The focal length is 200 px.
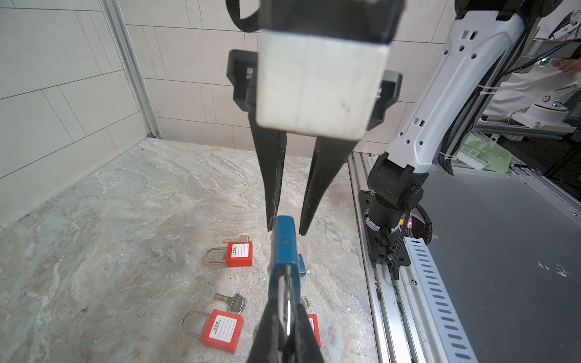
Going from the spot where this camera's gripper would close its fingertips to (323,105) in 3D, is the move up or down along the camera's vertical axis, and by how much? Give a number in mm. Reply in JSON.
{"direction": "up", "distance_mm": 72}

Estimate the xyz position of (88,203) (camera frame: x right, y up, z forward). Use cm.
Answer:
(-45.5, -2.2, 48.1)

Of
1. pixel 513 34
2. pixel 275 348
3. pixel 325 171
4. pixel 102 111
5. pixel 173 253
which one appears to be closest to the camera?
pixel 275 348

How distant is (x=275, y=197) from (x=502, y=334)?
1.372 feet

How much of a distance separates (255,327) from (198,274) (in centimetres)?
13.4

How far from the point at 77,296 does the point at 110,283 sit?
45mm

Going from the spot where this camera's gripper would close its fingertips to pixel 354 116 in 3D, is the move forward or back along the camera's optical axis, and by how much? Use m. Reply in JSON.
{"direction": "back", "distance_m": 0.041}

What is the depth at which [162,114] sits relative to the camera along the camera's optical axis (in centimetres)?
75.4

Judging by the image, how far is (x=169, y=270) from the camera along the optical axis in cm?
36.3

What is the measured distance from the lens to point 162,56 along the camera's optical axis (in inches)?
25.15

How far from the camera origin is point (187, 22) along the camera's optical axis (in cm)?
57.8

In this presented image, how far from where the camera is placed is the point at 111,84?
0.62 m

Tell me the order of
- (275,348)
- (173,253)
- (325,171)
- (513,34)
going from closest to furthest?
1. (275,348)
2. (325,171)
3. (513,34)
4. (173,253)

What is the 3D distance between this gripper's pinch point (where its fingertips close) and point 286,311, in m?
0.01

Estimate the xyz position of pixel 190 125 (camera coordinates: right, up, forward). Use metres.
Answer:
(-0.335, 0.234, 0.761)

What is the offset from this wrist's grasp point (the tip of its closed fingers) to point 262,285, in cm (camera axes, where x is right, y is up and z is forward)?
(-2.9, -9.7, 25.3)

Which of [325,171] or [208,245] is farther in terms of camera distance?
[208,245]

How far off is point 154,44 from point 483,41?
30.68 inches

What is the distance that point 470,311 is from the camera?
324mm

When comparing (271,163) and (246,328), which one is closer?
(271,163)

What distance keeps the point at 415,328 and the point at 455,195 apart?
40.3 cm

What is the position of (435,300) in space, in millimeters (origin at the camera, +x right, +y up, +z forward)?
(257, -167, 335)

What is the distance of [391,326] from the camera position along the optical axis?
1.003 feet

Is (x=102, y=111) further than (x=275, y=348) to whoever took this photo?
Yes

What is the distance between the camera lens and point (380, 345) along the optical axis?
0.29m

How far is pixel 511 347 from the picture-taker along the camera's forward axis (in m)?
0.29

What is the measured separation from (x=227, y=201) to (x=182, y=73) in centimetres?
45.4
